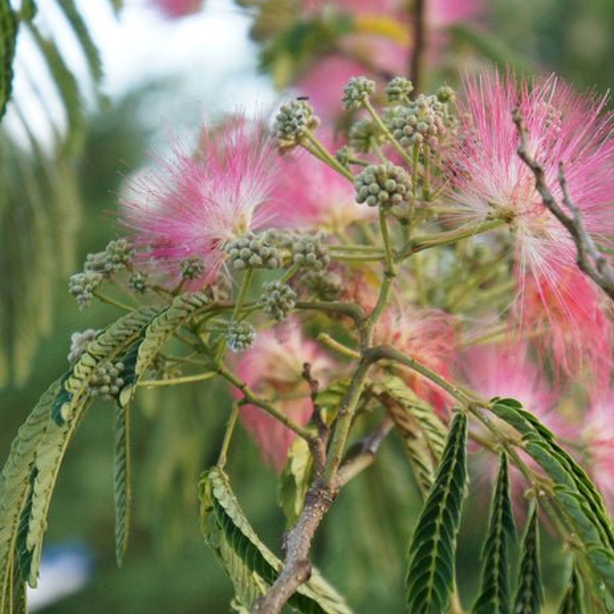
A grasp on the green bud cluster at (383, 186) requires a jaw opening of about 0.5 inches.
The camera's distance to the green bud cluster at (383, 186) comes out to 10.9 inches.
